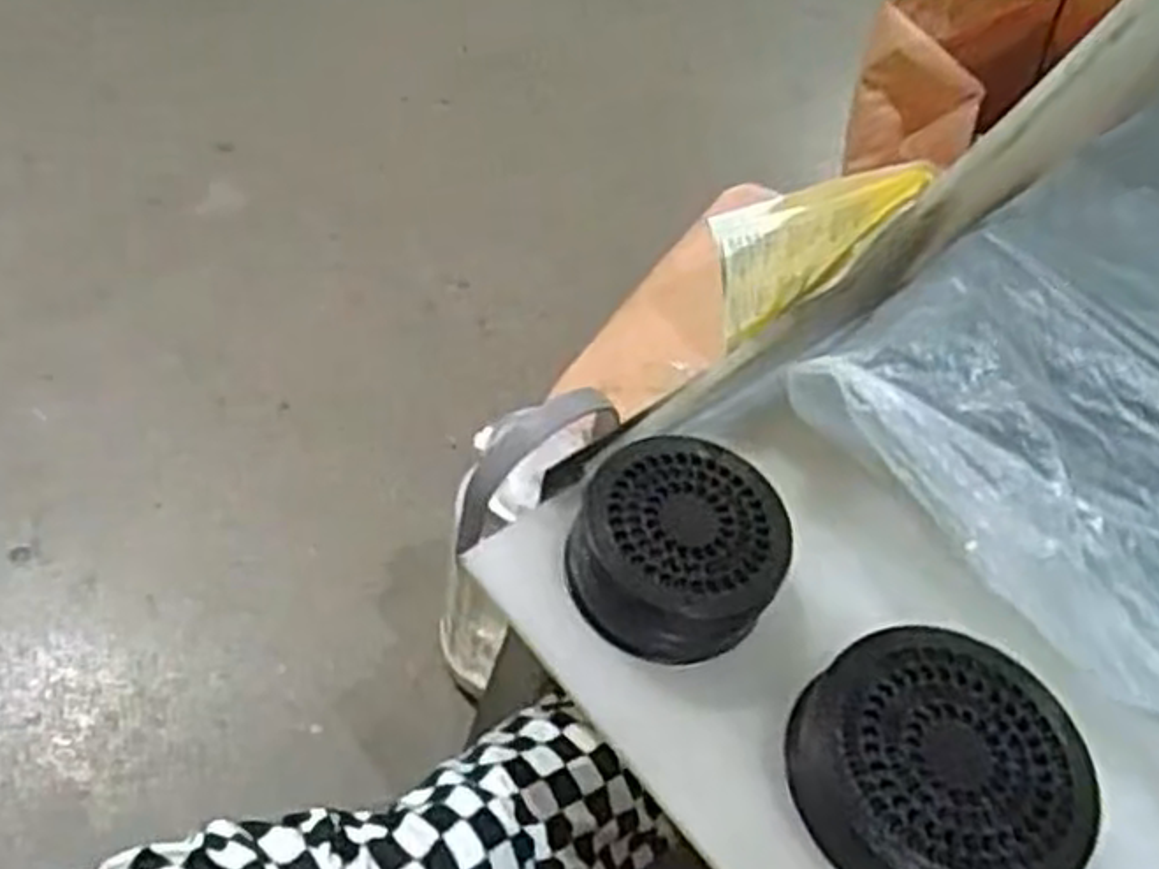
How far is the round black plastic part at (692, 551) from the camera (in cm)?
58.0
